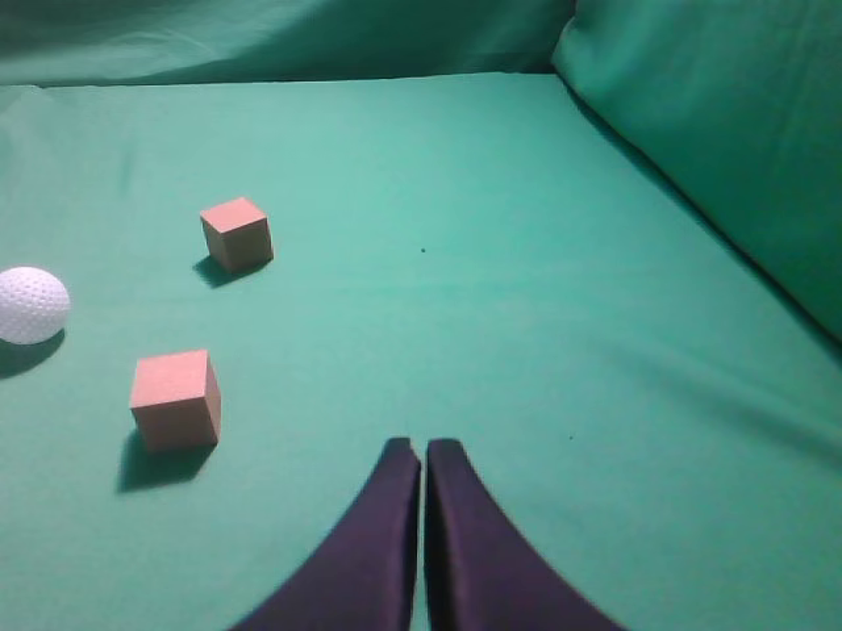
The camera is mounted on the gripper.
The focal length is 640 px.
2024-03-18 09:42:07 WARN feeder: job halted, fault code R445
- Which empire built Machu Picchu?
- The Inca Empire
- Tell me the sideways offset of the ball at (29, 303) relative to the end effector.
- 18.7 cm to the left.
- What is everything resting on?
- The blocks and the ball are resting on a green surface.
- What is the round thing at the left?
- A white dimpled ball
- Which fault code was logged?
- The logged fault code was R445.
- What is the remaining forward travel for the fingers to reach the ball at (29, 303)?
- 19.4 cm.
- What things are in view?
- Two pink blocks, a white ball, dark gripper fingers, green cloth-like surface
